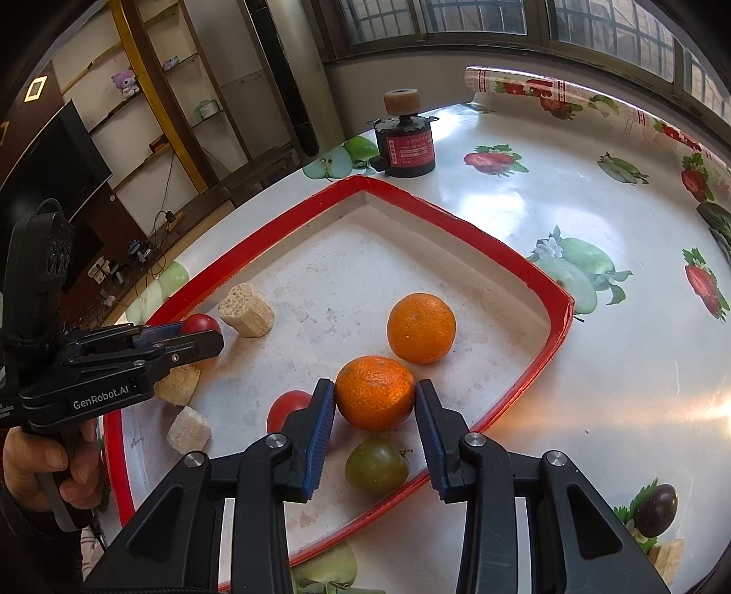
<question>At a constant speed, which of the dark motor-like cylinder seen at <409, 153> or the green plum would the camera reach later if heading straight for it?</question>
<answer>The dark motor-like cylinder</answer>
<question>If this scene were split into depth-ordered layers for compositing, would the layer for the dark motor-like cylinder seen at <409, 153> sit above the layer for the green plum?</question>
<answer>No</answer>
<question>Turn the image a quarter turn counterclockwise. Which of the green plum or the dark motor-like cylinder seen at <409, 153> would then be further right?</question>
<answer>The green plum</answer>
